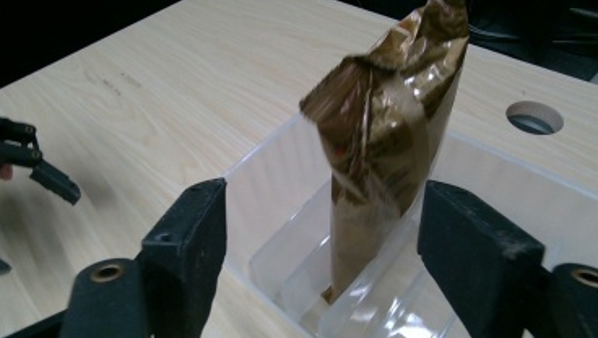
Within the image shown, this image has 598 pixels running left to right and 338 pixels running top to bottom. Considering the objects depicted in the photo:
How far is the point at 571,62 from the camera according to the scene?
1251 millimetres

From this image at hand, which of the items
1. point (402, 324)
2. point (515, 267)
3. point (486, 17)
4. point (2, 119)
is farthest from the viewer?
point (486, 17)

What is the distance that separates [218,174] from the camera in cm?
33.7

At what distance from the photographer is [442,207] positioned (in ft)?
0.290

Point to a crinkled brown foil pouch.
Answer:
[387,145]

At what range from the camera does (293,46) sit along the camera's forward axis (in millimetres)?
469

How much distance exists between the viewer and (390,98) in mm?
124

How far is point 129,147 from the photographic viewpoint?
0.378m

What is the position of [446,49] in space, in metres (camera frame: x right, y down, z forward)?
(0.054, -0.044, 0.131)

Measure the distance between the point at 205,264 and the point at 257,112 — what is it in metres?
0.325

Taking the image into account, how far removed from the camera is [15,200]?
34.5 cm

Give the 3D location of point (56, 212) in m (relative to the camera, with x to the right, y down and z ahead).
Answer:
(-0.233, 0.041, 0.330)

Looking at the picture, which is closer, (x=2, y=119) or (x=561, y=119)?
(x=2, y=119)

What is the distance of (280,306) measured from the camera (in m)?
0.209

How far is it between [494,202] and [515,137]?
142 mm

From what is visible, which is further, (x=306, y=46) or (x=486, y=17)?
(x=486, y=17)

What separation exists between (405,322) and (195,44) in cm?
44.3

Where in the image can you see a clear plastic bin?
(270, 184)

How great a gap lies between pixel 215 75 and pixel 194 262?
0.410 meters
